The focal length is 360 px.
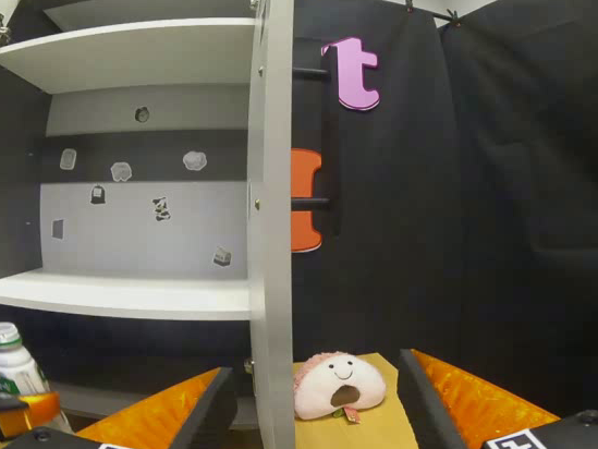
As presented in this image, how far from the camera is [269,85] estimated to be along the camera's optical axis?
0.194 m

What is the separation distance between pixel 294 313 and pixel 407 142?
0.727 m

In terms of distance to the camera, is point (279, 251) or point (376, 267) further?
point (376, 267)

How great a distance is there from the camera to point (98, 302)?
1.435ft

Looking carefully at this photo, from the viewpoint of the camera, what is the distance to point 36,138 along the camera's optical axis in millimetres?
635

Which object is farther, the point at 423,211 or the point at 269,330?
the point at 423,211

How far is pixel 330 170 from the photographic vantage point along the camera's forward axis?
0.241 meters

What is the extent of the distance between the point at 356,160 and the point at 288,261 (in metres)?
0.919

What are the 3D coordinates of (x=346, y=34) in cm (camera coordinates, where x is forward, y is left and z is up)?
(106.6, -17.0, 77.3)

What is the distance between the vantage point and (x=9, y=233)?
21.14 inches

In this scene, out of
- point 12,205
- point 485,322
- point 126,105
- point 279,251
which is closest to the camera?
point 279,251

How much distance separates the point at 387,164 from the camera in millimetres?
1077

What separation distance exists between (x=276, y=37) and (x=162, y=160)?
2.103ft

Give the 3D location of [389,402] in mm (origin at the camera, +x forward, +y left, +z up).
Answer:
(735, -221, -501)

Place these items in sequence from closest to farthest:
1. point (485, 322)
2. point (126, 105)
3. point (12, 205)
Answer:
point (12, 205)
point (126, 105)
point (485, 322)

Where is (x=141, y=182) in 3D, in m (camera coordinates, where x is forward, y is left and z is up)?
(0.747, 0.370, 0.109)

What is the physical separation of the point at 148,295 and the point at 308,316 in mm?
619

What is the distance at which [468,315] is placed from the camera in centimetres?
108.5

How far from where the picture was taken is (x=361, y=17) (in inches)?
42.69

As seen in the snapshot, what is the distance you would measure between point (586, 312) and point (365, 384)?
0.651 meters

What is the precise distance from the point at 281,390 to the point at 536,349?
100.9 centimetres

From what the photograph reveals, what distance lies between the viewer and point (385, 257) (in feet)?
3.512
